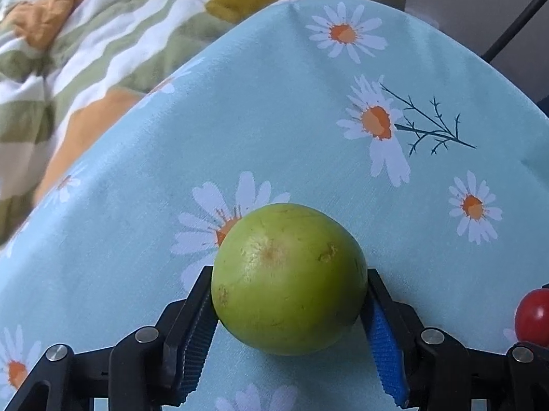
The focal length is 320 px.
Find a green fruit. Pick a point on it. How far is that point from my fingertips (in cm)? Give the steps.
Where the fingertips would meet: at (290, 276), depth ≈ 13.1 cm
Green fruit: at (288, 270), depth ≈ 8.5 cm
Forward = object depth - fingertip depth = 8.5 - 13.1 = -4.6 cm
Right of the fingertips ≈ 0.0 cm
Down from the fingertips ≈ -1.4 cm
Straight-line distance = √(forward² + right² + down²) = √((-4.6)² + 0.0² + (-1.4)²) = 4.8 cm
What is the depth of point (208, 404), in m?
0.11
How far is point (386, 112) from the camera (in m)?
0.18
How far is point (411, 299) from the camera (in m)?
0.14
